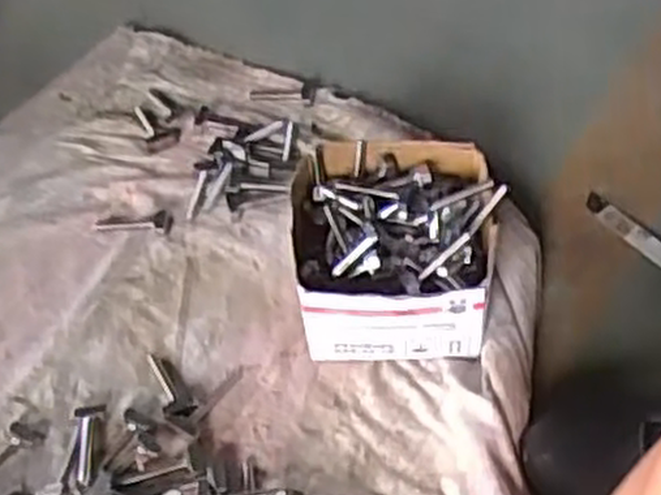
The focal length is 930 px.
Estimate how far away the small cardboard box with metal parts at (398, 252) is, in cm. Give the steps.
Edge pixels: (399, 139), (398, 362)
True span ≈ 16.7 cm
Apparent span = √((399 - 398)² + (362 - 139)²) = 223 px
Depth = focal length · true span / apparent span = 930 · 16.7 / 223 = 69.6 cm
